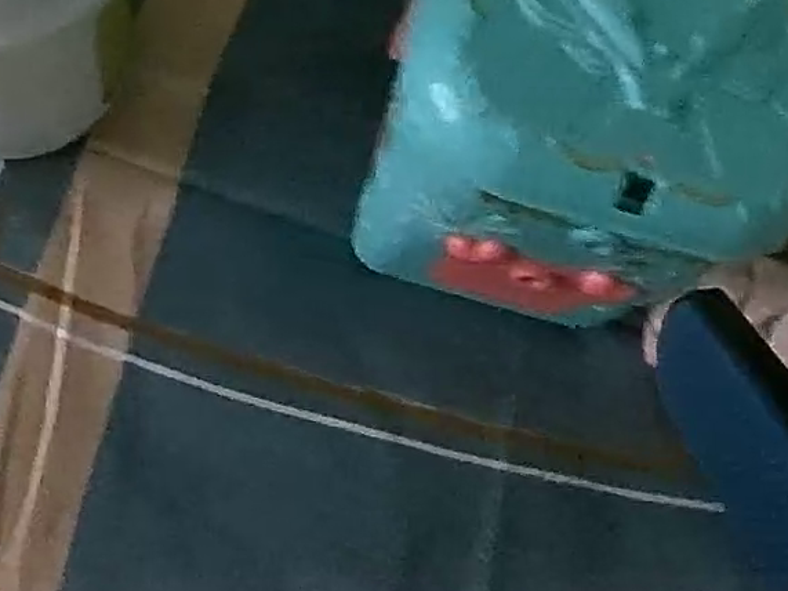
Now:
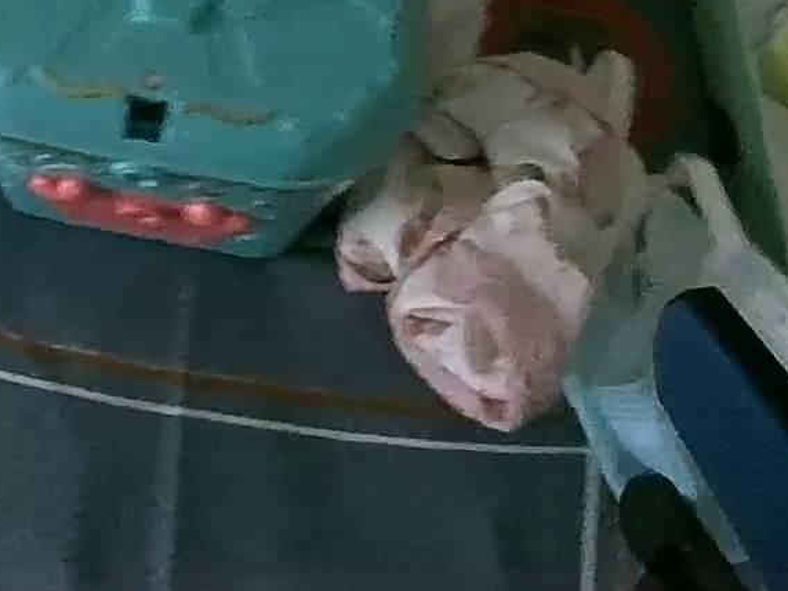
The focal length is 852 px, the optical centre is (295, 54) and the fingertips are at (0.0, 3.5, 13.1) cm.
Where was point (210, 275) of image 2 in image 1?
[533, 340]
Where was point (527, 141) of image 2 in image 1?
out of view
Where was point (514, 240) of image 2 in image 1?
out of view
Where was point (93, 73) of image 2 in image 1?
[599, 149]
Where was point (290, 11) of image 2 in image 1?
[733, 111]
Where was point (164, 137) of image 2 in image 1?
[644, 210]
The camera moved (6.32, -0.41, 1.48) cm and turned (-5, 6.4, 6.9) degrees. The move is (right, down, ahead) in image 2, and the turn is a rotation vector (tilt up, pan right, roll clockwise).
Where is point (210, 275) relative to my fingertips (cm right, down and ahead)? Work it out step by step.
Same point in image 1: (533, 340)
Lens distortion: too large to triangulate
Estimated depth ≈ 19.1 cm
Right of the camera ≈ -2.0 cm
Down from the camera ≈ 5.1 cm
Offset = (right, down, depth) - fingertips = (-2.0, 5.1, 19.1) - (0.0, 3.5, 13.1) = (-2.0, 1.6, 6.0) cm
Is that point where the fingertips would close? no
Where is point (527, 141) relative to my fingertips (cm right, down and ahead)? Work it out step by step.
Same point in image 1: out of view, so can't triangulate
Estimated depth ≈ 16.1 cm
Right of the camera = (x - centre x) × depth / focal length = (527 - 295) × 16.1 / 852 = 4.4 cm
Down from the camera = (y - centre y) × depth / focal length = (141 - 54) × 16.1 / 852 = 1.6 cm
Offset = (right, down, depth) - fingertips = (4.4, 1.6, 16.1) - (0.0, 3.5, 13.1) = (4.4, -1.9, 3.0) cm
Is that point where the fingertips would close? no
